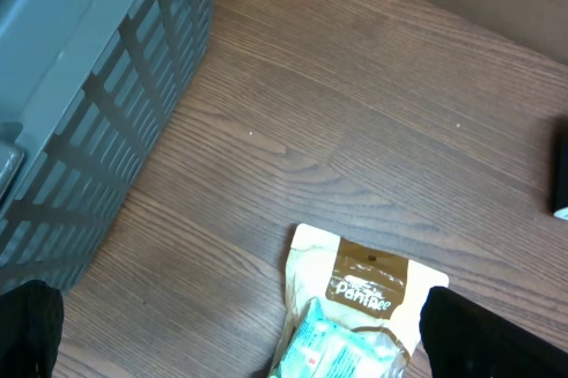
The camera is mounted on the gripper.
Which side of the beige snack pouch at (368, 284) do I put my fingers on to slide it farther from the gripper, left or right, in the camera view?
Options: left | right
=> left
Sweeping right in the camera image, does the gripper travel away from or toward the beige snack pouch at (368, 284)?
Options: toward | away from
=> toward
Would the grey plastic basket at (34, 58) be cut away before the middle if you cropped the photo bit by bit from its left side?
Options: no | yes
=> yes
